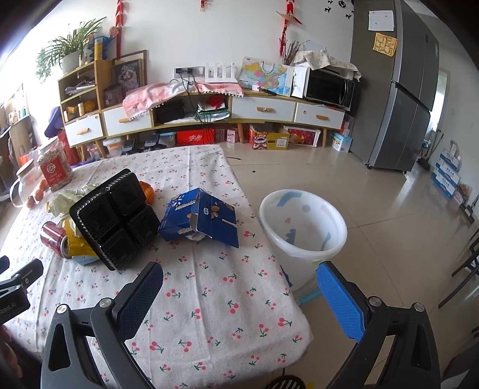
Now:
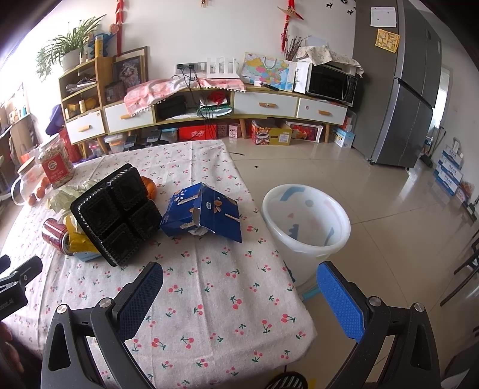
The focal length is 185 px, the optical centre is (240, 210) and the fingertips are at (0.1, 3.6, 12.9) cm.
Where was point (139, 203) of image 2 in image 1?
[137, 208]
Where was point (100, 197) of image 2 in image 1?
[99, 202]
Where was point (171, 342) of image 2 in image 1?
[170, 345]
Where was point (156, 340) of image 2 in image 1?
[154, 344]
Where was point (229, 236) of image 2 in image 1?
[226, 241]
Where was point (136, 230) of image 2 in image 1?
[134, 235]
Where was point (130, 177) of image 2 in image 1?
[128, 183]
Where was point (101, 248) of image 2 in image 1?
[100, 252]
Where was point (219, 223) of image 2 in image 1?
[217, 229]
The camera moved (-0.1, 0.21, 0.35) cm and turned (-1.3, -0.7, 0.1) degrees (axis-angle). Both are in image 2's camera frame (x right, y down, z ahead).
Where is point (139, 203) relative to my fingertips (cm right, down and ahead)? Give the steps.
Same point in image 1: (137, 208)
Lens distortion: too large to triangulate
Estimated depth: about 23.9 cm
Right of the camera: about -14.8 cm
Down from the camera: about -1.1 cm
Offset = (right, down, depth) - fingertips = (-14.8, -1.1, 23.9) - (0.1, 3.6, 12.9) = (-14.9, -4.7, 11.0) cm
Between the fingers? no
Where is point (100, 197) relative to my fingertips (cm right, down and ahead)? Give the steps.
Same point in image 1: (99, 202)
Lens distortion: too large to triangulate
Estimated depth: about 17.9 cm
Right of the camera: about -17.3 cm
Down from the camera: about -1.6 cm
Offset = (right, down, depth) - fingertips = (-17.3, -1.6, 17.9) - (0.1, 3.6, 12.9) = (-17.4, -5.2, 5.0) cm
Between the fingers? no
